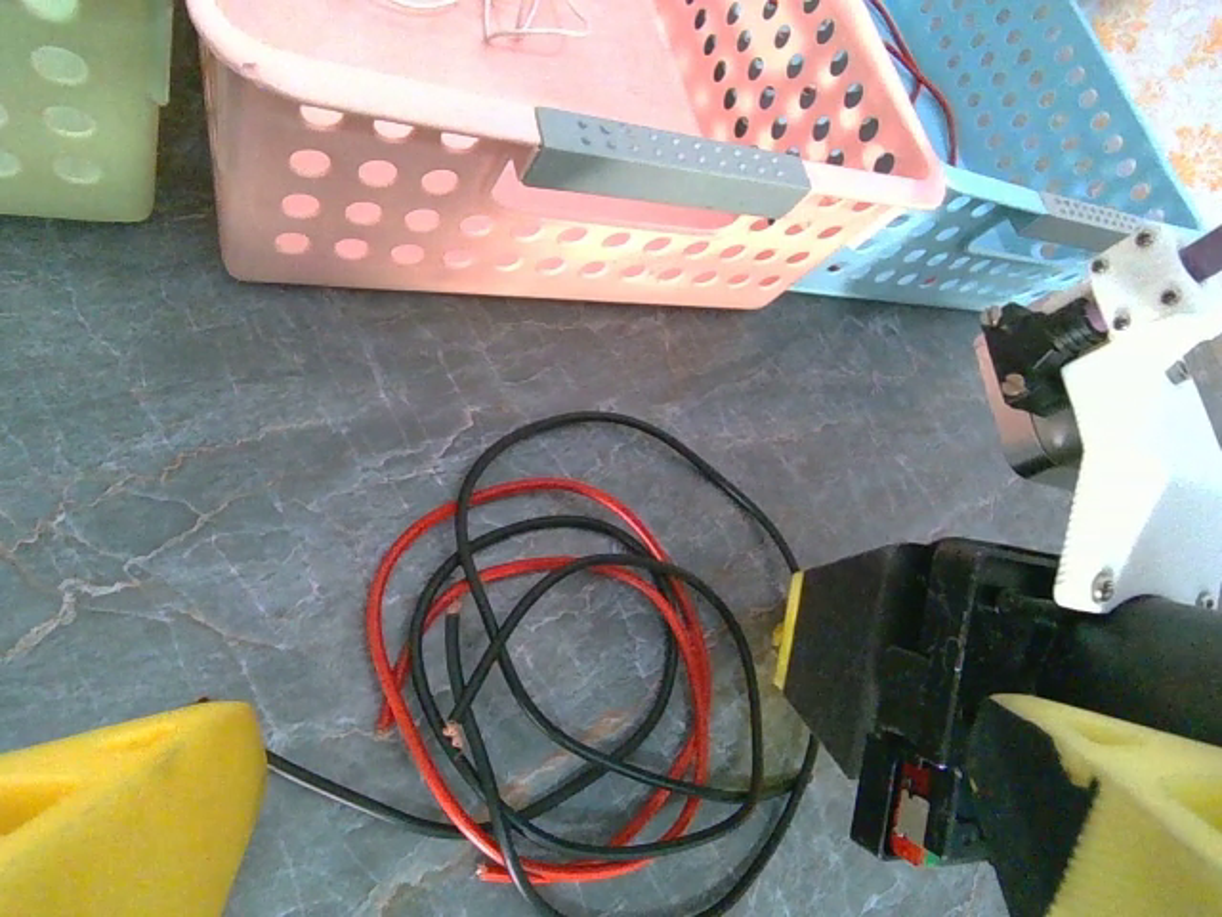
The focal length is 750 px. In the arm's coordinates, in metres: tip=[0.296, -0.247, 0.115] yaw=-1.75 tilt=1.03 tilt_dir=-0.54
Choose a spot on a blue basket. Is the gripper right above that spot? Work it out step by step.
Blue basket: at (1062, 170)
Going straight down, the gripper lands at: (392, 787)
Offset right in the picture: about 0.297 m
Offset up in the picture: about 0.303 m
Picture right, in the arm's axes = (cos(yaw), sin(yaw)) = (cos(-1.75), sin(-1.75)) = (-0.178, -0.984)
Picture up, in the arm's axes = (-sin(yaw), cos(yaw)) = (0.984, -0.178)
Move = offset right * picture right + offset up * picture up = 0.297 * (-0.178, -0.984) + 0.303 * (0.984, -0.178) = (0.245, -0.346) m
Target = tip + move = (0.296, -0.247) + (0.245, -0.346) = (0.541, -0.593) m
Length of the move = sqrt(0.245^2 + (-0.346)^2) = 0.424 m
Lined up (within 0.02 m)? 0.424 >= 0.02, so no
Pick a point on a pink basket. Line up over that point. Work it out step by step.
Pink basket: at (379, 138)
Going straight down, the gripper lands at: (392, 787)
Offset right in the picture: about -0.037 m
Offset up in the picture: about 0.122 m
Picture right, in the arm's axes = (cos(yaw), sin(yaw)) = (cos(-1.75), sin(-1.75)) = (-0.178, -0.984)
Picture up, in the arm's axes = (-sin(yaw), cos(yaw)) = (0.984, -0.178)
Move = offset right * picture right + offset up * picture up = -0.037 * (-0.178, -0.984) + 0.122 * (0.984, -0.178) = (0.127, 0.015) m
Target = tip + move = (0.296, -0.247) + (0.127, 0.015) = (0.423, -0.232) m
Length of the move = sqrt(0.127^2 + 0.015^2) = 0.128 m
Lined up already (within 0.02 m)? 0.128 >= 0.02, so no
